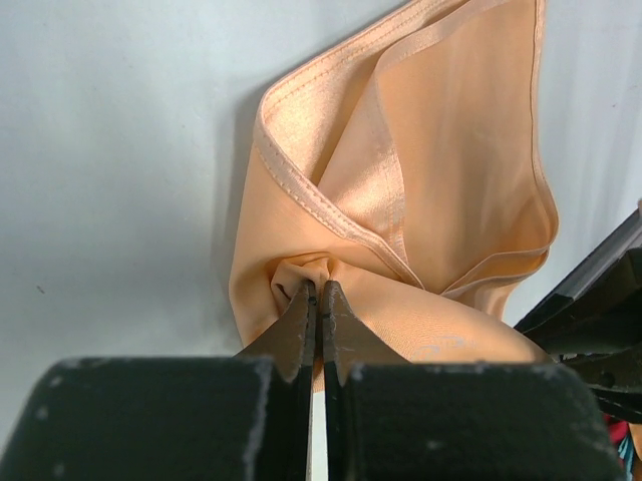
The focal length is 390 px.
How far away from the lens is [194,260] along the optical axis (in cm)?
13.3

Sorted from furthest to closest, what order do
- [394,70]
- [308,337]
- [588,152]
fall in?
1. [588,152]
2. [394,70]
3. [308,337]

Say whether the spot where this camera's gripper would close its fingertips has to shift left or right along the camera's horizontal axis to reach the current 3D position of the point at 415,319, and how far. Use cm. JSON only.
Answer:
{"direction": "right", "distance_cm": 4.5}

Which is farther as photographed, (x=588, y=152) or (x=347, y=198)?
(x=588, y=152)

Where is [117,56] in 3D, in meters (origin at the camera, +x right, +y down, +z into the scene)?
(-0.053, -0.048, 0.106)

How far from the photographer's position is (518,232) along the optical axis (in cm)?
28.0

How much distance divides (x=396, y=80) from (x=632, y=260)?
15.2 centimetres

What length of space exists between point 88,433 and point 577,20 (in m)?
0.36

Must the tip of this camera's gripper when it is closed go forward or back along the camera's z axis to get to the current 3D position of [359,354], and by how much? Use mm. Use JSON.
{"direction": "back", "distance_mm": 69}

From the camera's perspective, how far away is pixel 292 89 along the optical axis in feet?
0.46

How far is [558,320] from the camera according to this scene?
24.1cm

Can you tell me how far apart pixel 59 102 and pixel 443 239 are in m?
0.19

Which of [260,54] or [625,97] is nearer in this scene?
[260,54]

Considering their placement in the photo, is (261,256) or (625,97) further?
(625,97)

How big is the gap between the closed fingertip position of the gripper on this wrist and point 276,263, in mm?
17

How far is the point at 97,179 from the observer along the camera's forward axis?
10.9cm

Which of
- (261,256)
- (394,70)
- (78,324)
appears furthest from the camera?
(394,70)

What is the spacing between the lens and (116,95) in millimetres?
108

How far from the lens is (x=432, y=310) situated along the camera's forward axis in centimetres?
18.0

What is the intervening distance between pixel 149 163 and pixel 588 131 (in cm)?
37.7

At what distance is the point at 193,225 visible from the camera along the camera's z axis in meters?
0.13

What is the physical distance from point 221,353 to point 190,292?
0.096 feet

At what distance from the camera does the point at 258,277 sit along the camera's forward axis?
142mm

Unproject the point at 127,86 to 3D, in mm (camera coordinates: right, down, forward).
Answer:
(-52, -41, 109)

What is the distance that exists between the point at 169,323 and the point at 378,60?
12.7cm

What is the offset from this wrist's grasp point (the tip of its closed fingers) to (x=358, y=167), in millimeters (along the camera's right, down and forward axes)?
(18, -45, 6)

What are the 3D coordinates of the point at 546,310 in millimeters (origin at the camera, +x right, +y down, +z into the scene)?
(226, 74, 383)
